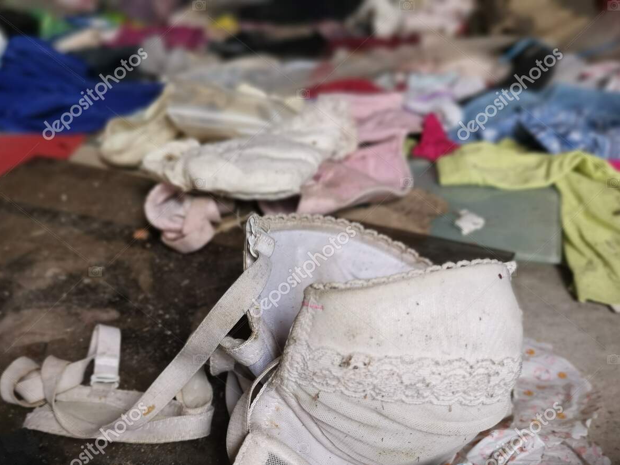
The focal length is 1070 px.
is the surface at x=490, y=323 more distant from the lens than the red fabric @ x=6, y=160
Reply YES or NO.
NO.

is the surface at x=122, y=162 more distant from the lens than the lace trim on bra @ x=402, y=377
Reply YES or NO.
YES.

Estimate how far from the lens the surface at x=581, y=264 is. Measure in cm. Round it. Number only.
103

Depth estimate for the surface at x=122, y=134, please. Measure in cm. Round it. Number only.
125

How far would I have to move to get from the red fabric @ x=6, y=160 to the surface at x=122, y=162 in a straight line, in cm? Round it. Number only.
15

